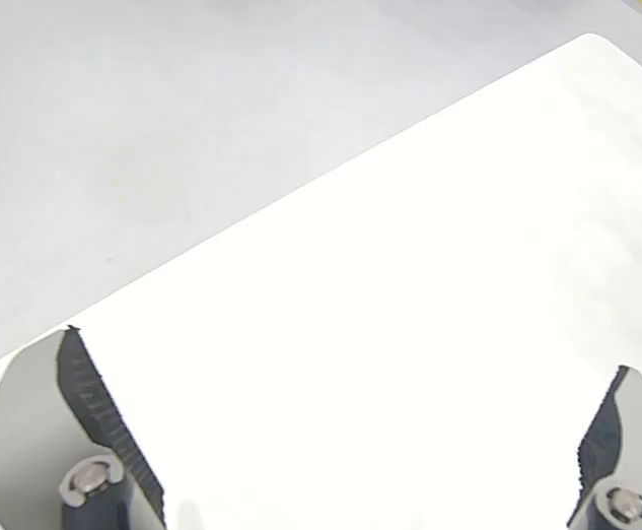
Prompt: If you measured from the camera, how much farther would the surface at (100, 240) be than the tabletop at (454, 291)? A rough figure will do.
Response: 72 centimeters.

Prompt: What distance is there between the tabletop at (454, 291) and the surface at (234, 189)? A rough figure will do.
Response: 95 centimeters.

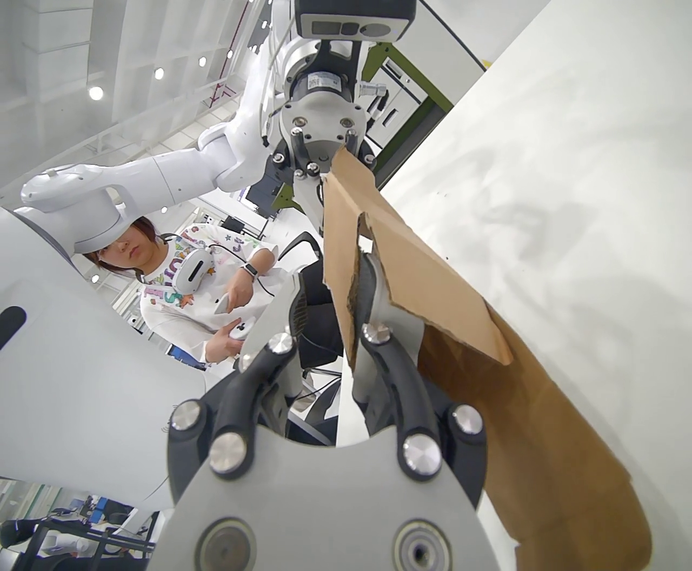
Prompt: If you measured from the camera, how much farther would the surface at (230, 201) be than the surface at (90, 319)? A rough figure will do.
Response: 449 centimeters.

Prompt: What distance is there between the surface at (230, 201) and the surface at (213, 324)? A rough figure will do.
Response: 458 centimeters.

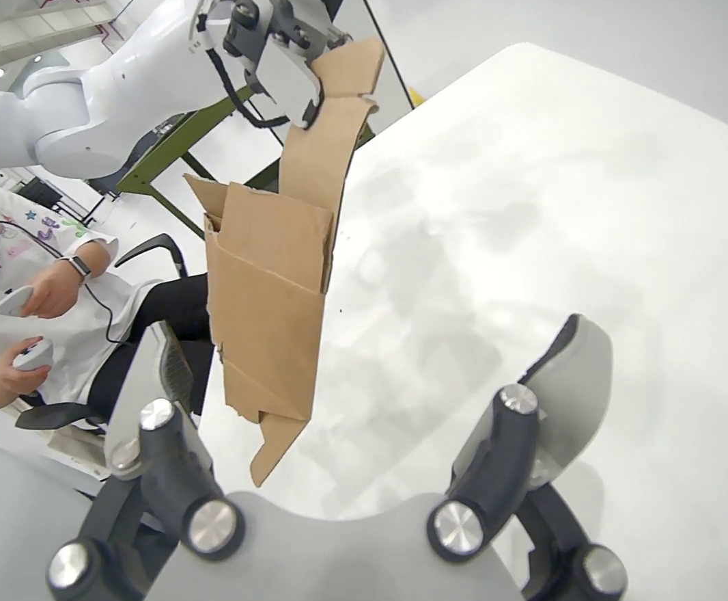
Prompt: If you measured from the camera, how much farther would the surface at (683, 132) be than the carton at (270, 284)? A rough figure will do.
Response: 8 centimeters.

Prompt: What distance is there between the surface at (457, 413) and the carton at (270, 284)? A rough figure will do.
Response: 17 centimeters.

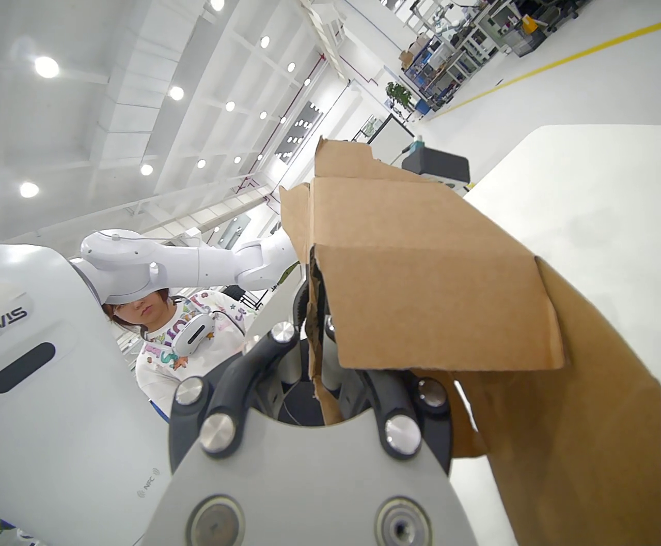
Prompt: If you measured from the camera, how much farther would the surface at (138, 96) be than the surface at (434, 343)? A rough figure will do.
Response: 346 centimeters.

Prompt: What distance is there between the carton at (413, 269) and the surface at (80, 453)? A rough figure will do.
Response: 45 centimeters.

